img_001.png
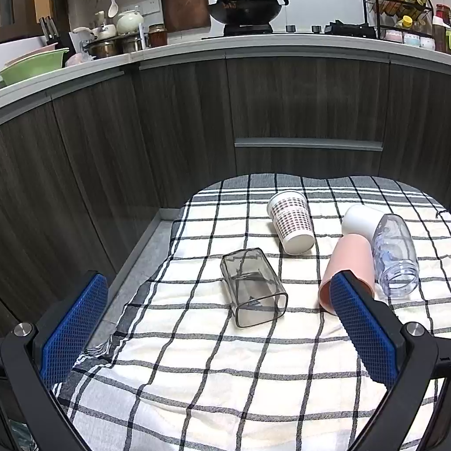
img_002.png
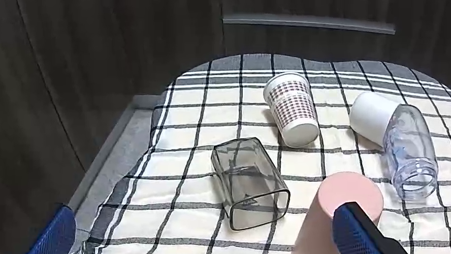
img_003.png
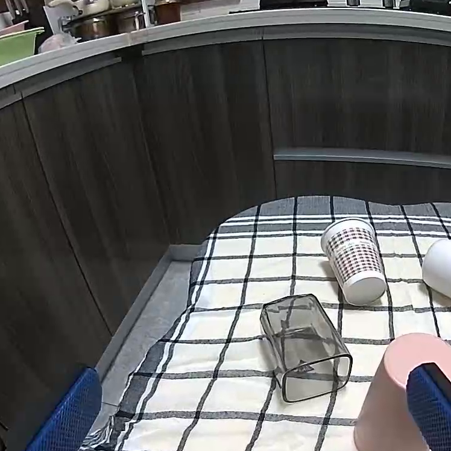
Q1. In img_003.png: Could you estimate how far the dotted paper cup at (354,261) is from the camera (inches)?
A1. 16.7 in.

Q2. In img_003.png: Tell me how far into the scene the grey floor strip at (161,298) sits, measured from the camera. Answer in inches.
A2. 47.8 in.

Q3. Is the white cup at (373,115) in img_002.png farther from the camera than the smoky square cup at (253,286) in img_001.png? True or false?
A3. True.

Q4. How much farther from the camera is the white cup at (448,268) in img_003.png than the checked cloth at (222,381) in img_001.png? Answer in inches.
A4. 5.7 in.

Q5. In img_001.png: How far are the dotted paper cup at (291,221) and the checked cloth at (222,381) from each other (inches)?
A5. 10.2 in.

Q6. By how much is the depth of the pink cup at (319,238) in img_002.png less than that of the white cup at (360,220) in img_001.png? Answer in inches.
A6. 6.2 in.

